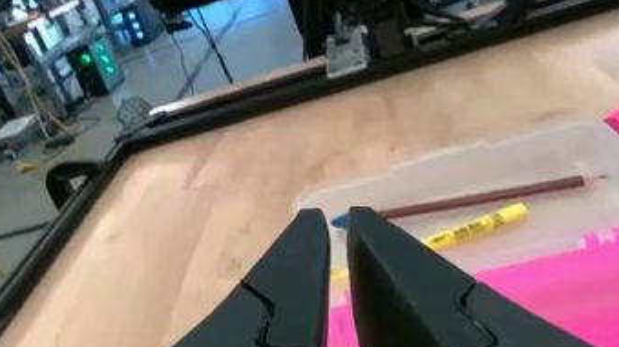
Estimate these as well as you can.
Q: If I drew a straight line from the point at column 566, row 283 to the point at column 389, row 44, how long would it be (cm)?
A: About 44.9 cm.
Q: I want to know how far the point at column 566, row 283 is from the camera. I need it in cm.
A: About 30.9 cm.
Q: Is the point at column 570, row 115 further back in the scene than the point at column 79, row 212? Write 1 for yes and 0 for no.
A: 0
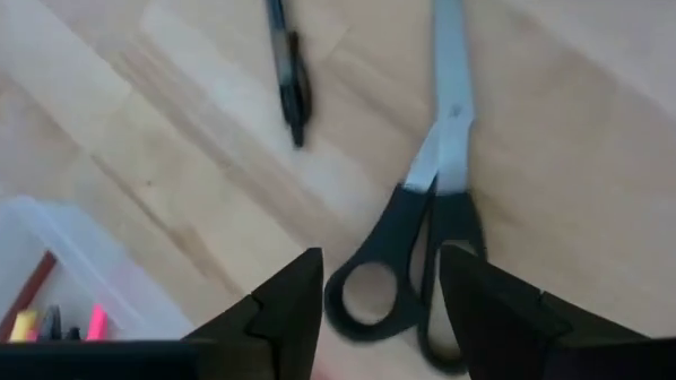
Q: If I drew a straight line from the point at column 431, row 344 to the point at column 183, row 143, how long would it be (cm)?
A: About 14.6 cm.
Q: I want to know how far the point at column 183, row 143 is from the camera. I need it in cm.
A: About 17.9 cm.
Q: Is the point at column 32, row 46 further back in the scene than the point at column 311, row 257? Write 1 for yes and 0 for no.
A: 1
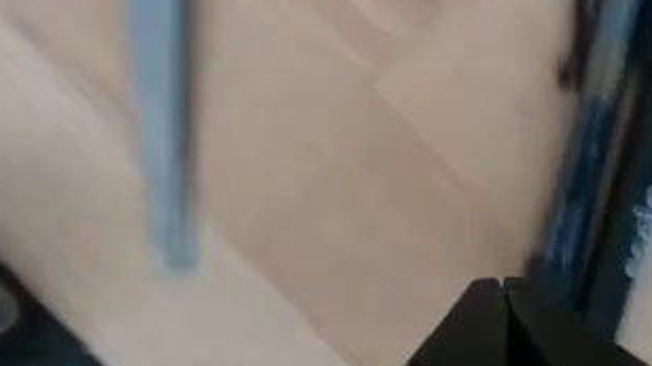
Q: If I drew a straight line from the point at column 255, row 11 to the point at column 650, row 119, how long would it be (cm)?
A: About 7.6 cm.
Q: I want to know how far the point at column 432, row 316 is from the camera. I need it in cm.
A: About 13.9 cm.
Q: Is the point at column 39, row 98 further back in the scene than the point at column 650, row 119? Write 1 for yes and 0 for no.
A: 1
